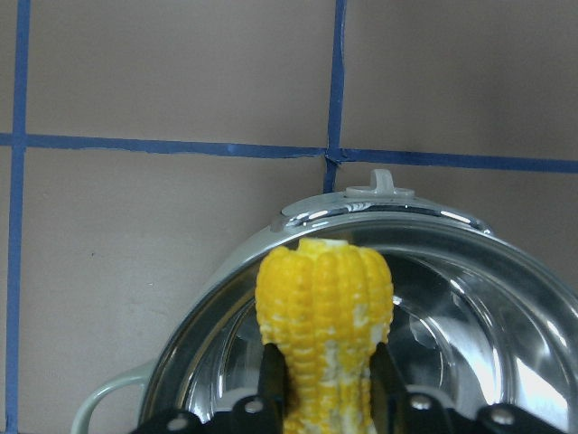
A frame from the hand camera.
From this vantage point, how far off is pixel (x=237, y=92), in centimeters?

About 32.1 centimeters from the camera.

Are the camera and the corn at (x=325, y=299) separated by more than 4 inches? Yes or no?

yes

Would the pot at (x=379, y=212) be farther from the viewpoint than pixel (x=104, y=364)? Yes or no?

no

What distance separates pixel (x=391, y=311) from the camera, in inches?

6.2 inches, roughly.

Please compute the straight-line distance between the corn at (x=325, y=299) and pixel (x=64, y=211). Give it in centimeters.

roughly 26.3 centimeters

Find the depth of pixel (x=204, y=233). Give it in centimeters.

Close to 32.5 centimeters.

